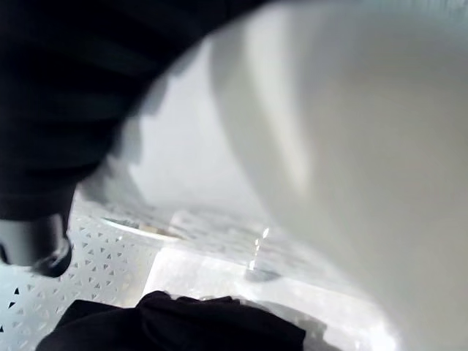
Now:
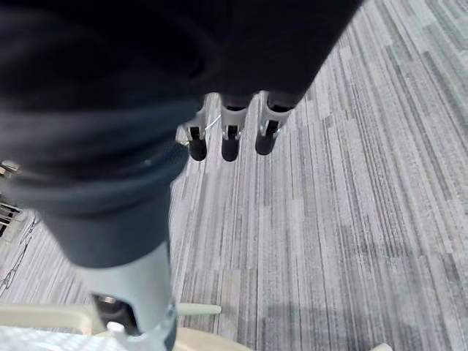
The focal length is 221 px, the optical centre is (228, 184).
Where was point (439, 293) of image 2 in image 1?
out of view
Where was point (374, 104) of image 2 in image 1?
out of view
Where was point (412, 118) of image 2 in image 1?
out of view
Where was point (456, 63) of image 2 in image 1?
out of view
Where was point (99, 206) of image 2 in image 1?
on the gripper
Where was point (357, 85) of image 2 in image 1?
out of view
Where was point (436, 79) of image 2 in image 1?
out of view
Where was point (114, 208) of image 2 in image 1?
on the gripper
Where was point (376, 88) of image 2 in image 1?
out of view
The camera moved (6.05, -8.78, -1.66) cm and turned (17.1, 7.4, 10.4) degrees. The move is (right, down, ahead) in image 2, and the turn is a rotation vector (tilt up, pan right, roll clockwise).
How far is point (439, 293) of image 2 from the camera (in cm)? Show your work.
In image 1: out of view, so can't triangulate
Depth ~ 37.4 cm
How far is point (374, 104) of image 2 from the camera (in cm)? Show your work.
In image 1: out of view, so can't triangulate
Depth ~ 60.0 cm
